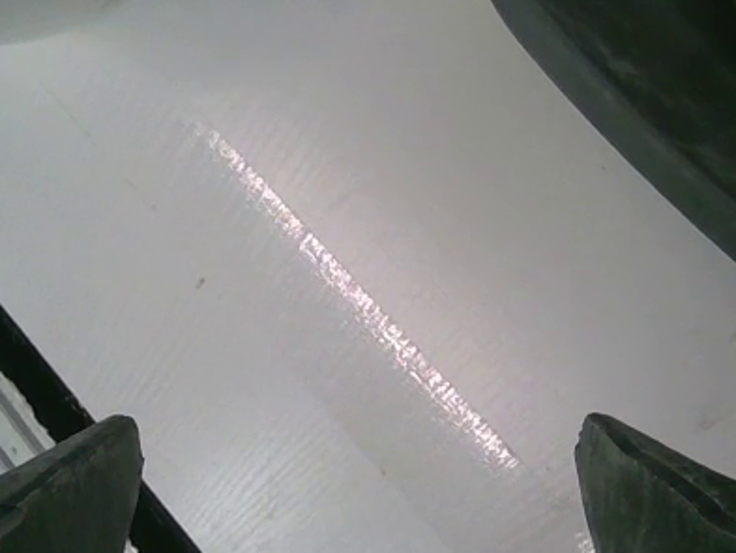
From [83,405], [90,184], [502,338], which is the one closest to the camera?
[502,338]

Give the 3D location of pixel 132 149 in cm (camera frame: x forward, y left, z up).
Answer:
(30.5, 9.7, 5.2)

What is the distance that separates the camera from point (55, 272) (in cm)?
34.1

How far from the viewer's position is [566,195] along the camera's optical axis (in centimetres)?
22.4

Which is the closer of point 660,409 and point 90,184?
point 660,409

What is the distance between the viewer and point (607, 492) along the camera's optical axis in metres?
0.127

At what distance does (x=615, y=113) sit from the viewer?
0.156 m

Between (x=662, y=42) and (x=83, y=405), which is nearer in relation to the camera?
(x=662, y=42)

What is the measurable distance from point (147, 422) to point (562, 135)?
220mm

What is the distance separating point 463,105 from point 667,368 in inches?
4.02

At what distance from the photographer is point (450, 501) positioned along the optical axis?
0.260m

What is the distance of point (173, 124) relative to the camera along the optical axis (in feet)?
0.957

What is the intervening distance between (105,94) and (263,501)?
0.593 ft

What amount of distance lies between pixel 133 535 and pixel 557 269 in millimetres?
249

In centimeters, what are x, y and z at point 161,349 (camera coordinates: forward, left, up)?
(31.6, 9.0, -3.2)

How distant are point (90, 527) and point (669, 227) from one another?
0.565 feet

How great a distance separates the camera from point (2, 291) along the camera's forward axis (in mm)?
363

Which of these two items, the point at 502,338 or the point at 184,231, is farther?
the point at 184,231

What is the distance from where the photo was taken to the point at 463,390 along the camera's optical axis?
251 mm

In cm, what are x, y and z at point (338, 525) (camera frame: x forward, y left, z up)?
(28.7, 1.2, -10.0)

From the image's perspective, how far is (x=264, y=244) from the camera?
280 millimetres

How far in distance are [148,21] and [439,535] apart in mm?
224

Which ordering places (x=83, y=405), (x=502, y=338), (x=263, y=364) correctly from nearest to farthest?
(x=502, y=338), (x=263, y=364), (x=83, y=405)
